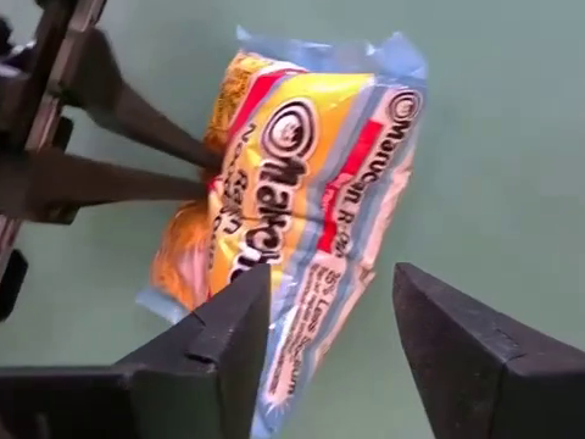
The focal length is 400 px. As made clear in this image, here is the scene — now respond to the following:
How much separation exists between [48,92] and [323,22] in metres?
0.128

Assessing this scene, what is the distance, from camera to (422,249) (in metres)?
0.172

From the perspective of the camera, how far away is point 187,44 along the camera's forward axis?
9.01 inches

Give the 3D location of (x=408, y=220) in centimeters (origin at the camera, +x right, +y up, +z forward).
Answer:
(5.1, 0.0, 17.4)

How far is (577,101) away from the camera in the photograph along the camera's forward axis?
150 millimetres

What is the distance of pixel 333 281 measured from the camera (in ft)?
0.521

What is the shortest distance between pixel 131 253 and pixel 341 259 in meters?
0.141

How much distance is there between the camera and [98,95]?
0.585ft

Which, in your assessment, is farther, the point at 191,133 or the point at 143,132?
the point at 191,133

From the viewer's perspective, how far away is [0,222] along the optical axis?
0.167 metres

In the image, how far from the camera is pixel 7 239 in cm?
16.8

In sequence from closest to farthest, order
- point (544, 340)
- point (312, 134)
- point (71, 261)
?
point (544, 340), point (312, 134), point (71, 261)

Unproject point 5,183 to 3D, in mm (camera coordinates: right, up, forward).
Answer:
(-116, 14, 163)

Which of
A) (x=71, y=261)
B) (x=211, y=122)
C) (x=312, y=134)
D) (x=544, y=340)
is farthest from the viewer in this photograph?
(x=71, y=261)

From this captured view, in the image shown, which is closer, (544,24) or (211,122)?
(544,24)

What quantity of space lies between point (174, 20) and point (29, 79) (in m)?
0.102

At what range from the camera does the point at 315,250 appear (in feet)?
0.509

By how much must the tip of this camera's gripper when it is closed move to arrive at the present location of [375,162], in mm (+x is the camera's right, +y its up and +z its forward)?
(18, 40, 43)

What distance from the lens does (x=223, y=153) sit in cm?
20.5

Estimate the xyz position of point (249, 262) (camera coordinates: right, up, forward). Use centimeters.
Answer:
(-1.7, -1.7, 15.9)

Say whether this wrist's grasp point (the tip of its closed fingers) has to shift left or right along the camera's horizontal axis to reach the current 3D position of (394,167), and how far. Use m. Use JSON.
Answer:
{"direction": "right", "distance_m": 0.026}

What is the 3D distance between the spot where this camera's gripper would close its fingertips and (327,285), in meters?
0.049

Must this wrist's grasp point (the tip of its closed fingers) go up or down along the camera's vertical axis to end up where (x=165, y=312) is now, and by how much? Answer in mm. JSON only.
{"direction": "down", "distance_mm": 33}

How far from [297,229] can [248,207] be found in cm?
2.3

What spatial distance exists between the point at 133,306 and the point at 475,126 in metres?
0.206

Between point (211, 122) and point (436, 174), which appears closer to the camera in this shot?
point (436, 174)

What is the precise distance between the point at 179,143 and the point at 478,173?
0.138 m
